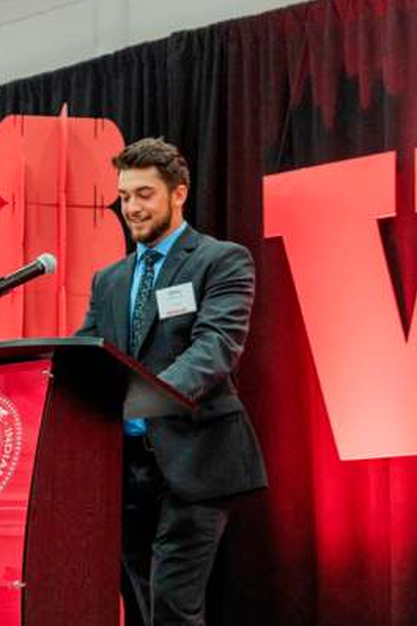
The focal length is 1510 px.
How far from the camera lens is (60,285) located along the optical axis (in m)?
4.61

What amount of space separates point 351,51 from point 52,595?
9.40 feet

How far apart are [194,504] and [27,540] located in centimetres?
62

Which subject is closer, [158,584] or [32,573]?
[32,573]

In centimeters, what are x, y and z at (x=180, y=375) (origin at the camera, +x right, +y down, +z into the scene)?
(-5, 11, 276)

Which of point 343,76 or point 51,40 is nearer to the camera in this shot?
point 343,76

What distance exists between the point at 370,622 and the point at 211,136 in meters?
1.70

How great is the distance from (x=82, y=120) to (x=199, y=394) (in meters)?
2.15

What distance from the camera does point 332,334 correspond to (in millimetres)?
4707

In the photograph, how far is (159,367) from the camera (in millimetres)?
2989

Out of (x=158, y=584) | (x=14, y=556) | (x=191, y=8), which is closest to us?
(x=14, y=556)

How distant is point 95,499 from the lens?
2.52 meters

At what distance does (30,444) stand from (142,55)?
3.20 meters

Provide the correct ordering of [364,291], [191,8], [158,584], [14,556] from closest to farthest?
[14,556], [158,584], [364,291], [191,8]

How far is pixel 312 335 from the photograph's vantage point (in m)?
4.74

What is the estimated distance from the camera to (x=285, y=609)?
4.65 m

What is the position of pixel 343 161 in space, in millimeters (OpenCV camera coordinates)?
(426, -478, 4800)

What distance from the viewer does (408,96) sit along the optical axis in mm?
4709

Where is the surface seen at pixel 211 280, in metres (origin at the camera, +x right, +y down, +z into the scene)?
(0.01, -0.06, 2.98)

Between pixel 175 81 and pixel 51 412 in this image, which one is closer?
pixel 51 412

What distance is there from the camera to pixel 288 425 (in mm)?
4754

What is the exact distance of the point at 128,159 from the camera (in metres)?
2.99

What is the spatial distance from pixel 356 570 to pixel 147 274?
1808mm
